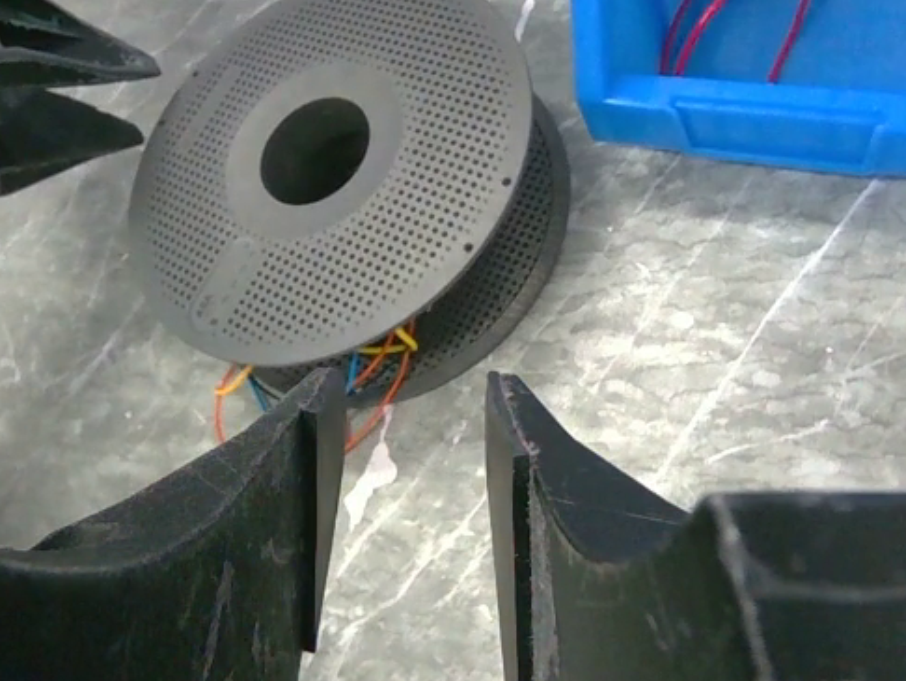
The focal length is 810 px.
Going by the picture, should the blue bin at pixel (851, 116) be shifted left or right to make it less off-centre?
left

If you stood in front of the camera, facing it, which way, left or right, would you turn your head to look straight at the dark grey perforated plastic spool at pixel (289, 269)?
right

